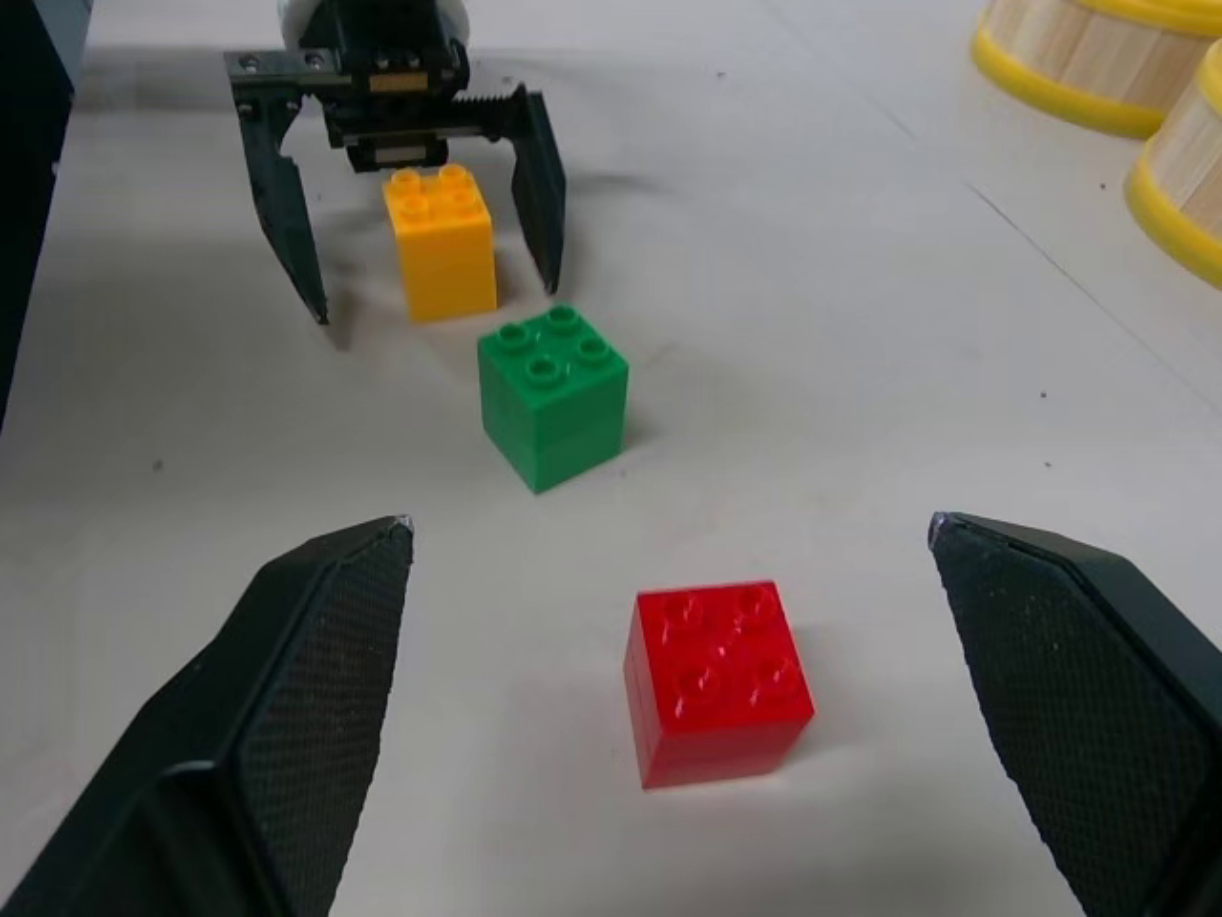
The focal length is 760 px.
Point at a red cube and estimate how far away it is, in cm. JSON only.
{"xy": [718, 696], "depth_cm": 13.4}
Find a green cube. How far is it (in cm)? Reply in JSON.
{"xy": [554, 381], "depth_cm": 18.4}
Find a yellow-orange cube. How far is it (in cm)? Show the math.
Position in the image: (440, 211)
Edges: (431, 176), (458, 315)
Span in the image = √((458 − 431)² + (315 − 176)²) = 142 px
Real span ≈ 4.4 cm
Depth = focal length × real span / span in the image = 760 × 4.4 / 142 = 23.5 cm
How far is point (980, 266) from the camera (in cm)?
29.9
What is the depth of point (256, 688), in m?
0.061
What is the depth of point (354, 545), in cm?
8.3
